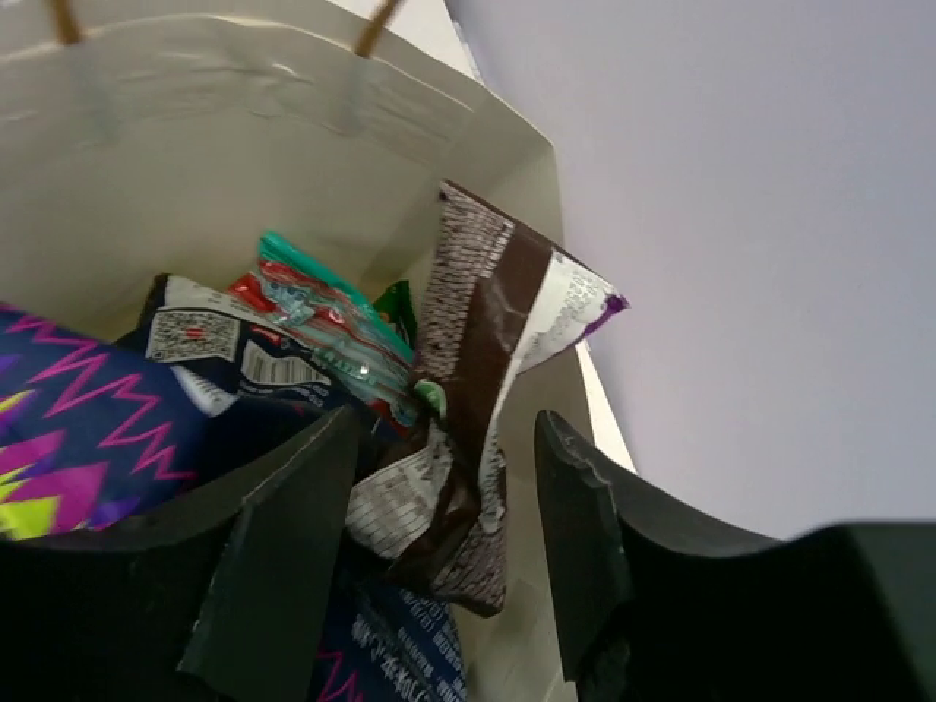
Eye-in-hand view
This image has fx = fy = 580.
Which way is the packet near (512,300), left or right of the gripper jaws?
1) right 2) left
1) right
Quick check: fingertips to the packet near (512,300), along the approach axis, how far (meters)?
0.011m
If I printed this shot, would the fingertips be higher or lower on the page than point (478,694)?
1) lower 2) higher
2) higher
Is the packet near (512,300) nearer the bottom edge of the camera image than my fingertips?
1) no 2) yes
1) no
